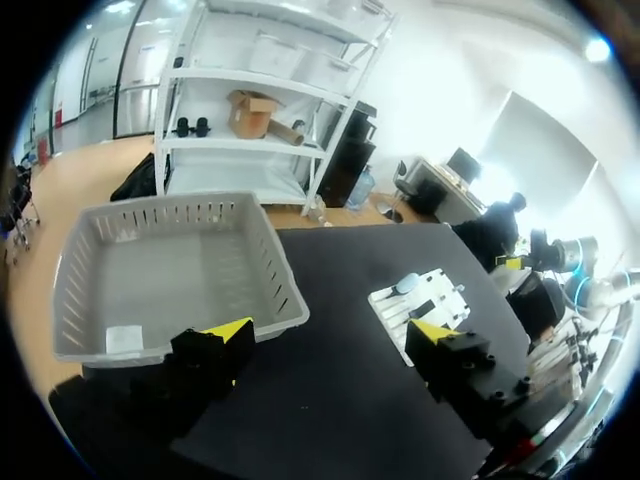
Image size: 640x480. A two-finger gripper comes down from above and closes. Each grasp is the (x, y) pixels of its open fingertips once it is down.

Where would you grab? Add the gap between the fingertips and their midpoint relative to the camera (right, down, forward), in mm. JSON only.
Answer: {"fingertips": [[398, 277], [405, 296]], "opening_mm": 47, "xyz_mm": [140, 81, 384]}

